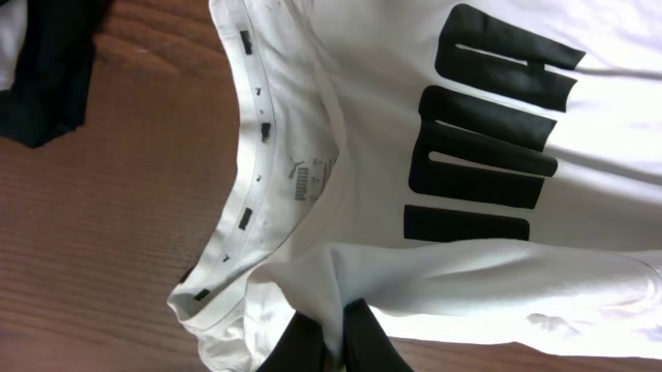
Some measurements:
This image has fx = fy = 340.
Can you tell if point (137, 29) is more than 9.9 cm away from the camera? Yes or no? yes
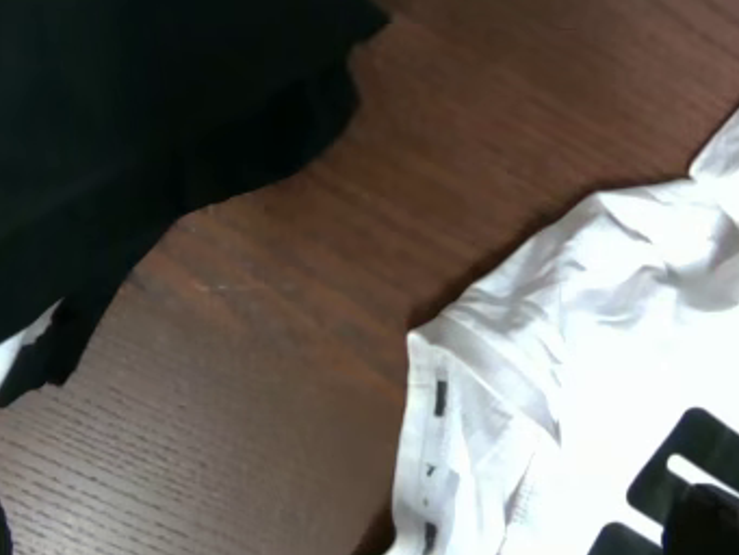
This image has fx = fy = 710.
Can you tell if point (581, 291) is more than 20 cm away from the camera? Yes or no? yes
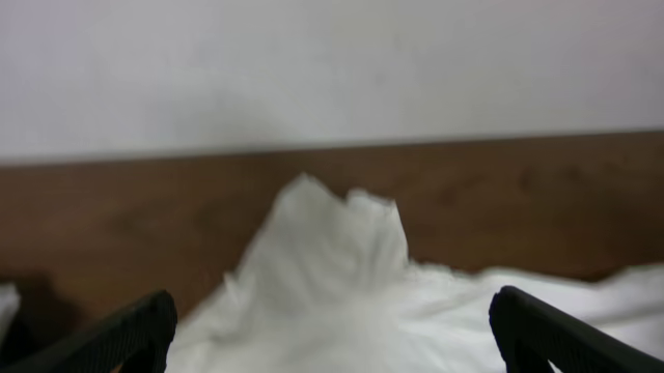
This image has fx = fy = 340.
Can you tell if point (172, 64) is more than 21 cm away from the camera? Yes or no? yes
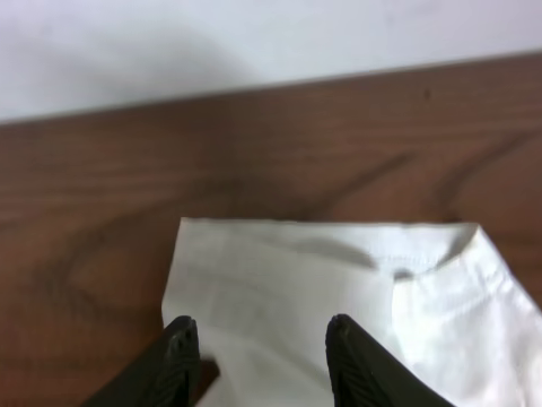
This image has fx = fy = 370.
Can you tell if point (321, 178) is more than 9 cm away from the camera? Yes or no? yes
